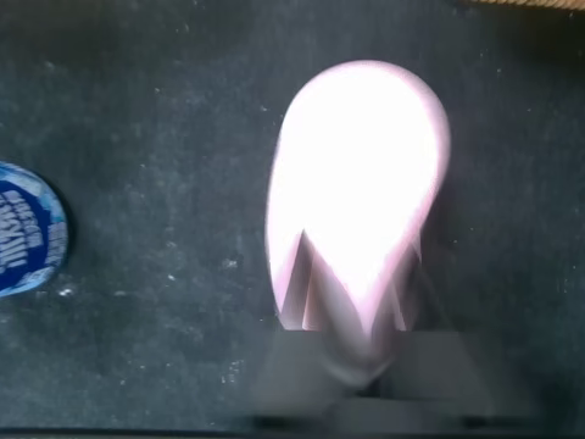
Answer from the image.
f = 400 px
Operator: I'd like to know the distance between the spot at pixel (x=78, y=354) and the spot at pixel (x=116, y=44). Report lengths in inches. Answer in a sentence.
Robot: The segment joining the spot at pixel (x=78, y=354) and the spot at pixel (x=116, y=44) has a length of 4.7 in.
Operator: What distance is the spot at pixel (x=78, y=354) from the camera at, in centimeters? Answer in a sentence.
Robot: Seen from the camera, the spot at pixel (x=78, y=354) lies at a depth of 16.3 cm.
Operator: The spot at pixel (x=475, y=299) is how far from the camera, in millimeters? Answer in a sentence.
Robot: The spot at pixel (x=475, y=299) appears at a camera distance of 143 mm.
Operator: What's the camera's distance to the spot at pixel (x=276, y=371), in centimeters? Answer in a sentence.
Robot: Measured from the camera, the spot at pixel (x=276, y=371) is 7.6 cm away.
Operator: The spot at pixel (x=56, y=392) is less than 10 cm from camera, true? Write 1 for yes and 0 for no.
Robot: 0
